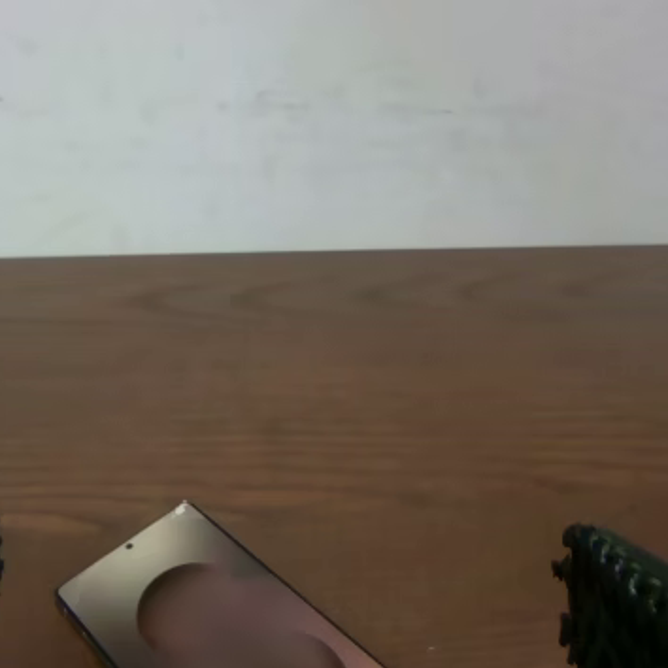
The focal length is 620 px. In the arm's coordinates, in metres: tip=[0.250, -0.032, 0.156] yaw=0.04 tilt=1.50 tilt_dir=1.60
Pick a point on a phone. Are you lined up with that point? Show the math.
Phone: at (180, 606)
Where the gripper would land if it went straight down: below the image
Offset right in the image ≈ -0.043 m
Offset up in the image ≈ 0.106 m
Image right, in the arm's axes = (cos(yaw), sin(yaw)) = (cos(0.04), sin(0.04)) = (0.999, 0.040)
Image up, in the arm's axes = (-sin(yaw), cos(yaw)) = (-0.040, 0.999)
Move = offset right × image right + offset up × image up = -0.043 × (0.999, 0.040) + 0.106 × (-0.040, 0.999) = (-0.047, 0.104) m
New position = tip + move = (0.250, -0.032) + (-0.047, 0.104) = (0.203, 0.072) m
Distance to move = √((-0.047)² + 0.104²) = 0.114 m
Lined up (within 0.02 m)? 0.114 ≥ 0.02, so no
